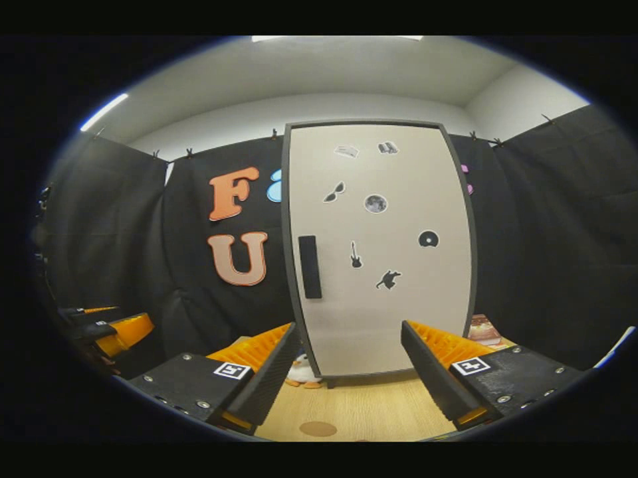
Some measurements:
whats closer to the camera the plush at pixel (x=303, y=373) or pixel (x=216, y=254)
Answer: That would be the plush at pixel (x=303, y=373).
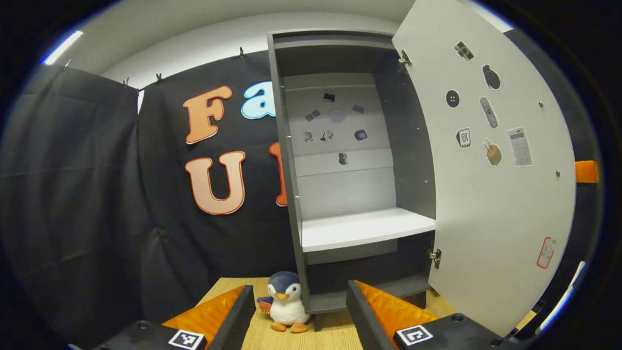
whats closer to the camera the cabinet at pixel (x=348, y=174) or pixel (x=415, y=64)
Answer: That would be pixel (x=415, y=64).
